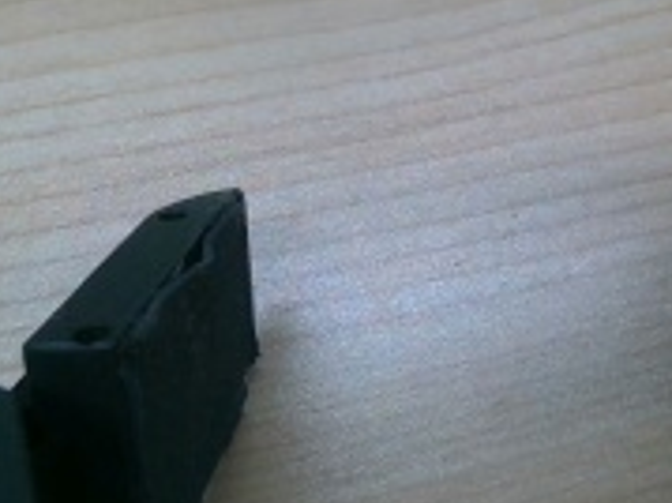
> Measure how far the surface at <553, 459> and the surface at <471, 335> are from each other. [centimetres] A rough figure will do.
2 centimetres
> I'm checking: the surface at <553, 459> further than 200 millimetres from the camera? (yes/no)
No
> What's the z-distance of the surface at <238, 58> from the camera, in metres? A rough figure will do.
0.13 metres
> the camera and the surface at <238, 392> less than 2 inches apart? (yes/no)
No
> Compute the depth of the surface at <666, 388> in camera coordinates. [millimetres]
100 millimetres
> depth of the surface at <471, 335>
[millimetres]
106 millimetres
